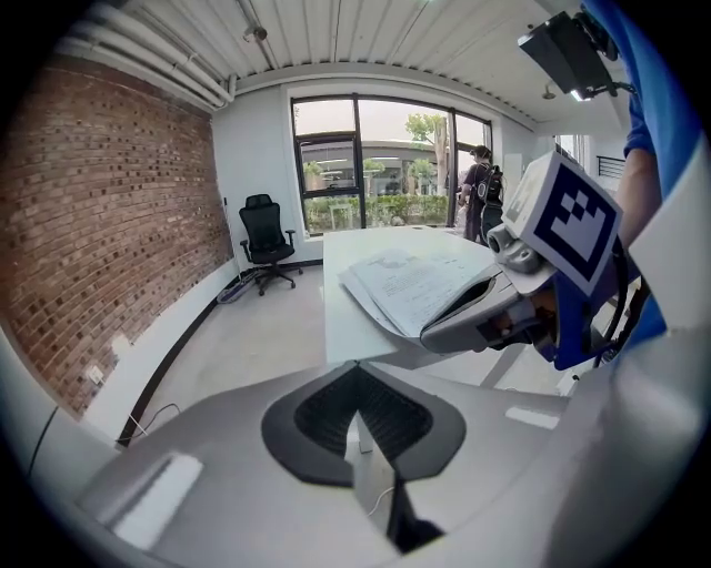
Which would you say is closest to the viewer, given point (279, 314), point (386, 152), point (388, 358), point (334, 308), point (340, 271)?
point (388, 358)

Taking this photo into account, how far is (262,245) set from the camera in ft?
6.54

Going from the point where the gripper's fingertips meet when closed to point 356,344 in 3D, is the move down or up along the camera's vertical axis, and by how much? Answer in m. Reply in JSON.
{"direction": "down", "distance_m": 0.028}

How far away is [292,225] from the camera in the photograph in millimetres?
2267

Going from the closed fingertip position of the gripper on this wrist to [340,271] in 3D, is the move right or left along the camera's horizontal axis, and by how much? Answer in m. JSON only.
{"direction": "left", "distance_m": 0.044}

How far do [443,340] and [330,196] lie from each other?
272.5 centimetres

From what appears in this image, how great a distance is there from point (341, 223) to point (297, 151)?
130.7 cm

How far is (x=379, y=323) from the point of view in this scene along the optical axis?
0.23 meters

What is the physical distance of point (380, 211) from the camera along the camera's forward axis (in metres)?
2.63

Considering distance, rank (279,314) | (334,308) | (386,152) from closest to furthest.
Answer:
1. (334,308)
2. (279,314)
3. (386,152)

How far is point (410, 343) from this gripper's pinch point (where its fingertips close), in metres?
0.11

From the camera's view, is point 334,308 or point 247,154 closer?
point 334,308

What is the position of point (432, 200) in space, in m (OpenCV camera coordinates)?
(1.381, -1.443, 2.657)

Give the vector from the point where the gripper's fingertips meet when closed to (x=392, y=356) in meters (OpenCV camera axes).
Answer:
(0.038, 0.039, 0.082)

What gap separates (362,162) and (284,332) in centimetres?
252.8

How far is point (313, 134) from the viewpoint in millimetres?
1945

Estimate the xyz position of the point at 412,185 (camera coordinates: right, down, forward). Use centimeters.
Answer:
(96.7, -160.4, 251.1)

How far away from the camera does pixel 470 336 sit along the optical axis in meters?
0.11

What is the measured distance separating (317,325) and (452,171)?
10.584 feet

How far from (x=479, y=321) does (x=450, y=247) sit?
0.51m

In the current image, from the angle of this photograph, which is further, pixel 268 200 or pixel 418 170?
pixel 418 170

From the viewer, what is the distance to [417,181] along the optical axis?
2.48 metres

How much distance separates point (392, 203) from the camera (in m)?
2.60

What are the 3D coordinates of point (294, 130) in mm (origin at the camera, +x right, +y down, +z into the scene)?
(-868, -2184, 1853)

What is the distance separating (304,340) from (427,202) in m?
2.87

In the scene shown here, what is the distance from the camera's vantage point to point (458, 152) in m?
2.25
